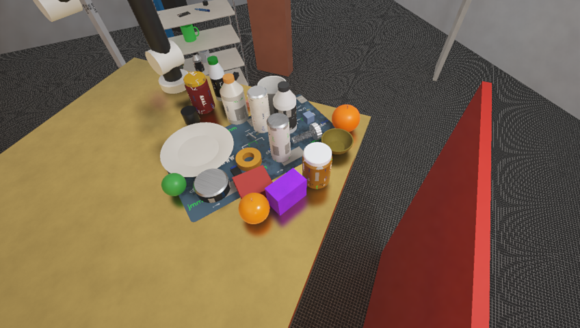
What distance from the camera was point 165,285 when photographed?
0.563 m

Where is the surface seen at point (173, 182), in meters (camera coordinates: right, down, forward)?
(-0.274, 0.043, 0.656)

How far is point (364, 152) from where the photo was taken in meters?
1.932

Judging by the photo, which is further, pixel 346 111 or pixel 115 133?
pixel 115 133

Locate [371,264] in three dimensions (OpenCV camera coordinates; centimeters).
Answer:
(42.4, 52.5, 146.2)

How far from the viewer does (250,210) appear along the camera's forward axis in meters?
0.595

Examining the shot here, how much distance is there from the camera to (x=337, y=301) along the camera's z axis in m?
1.359

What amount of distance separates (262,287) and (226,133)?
43.6 cm

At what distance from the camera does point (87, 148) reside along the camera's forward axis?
2.658 ft

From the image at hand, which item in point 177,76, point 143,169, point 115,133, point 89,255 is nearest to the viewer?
point 89,255

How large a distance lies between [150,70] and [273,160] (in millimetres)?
665

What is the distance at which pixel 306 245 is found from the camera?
1.980ft

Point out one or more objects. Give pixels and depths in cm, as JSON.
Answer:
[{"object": "bolt", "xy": [308, 134], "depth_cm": 76.8}, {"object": "can", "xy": [211, 185], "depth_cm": 66.8}, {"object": "bottle", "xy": [215, 76], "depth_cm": 84.5}, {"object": "box", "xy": [252, 182], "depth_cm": 68.0}]

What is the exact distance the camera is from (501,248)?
1485 millimetres

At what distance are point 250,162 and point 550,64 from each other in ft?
8.505

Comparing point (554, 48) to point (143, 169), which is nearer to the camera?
point (143, 169)

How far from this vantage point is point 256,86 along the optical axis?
29.10 inches

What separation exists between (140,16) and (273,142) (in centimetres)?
52.4
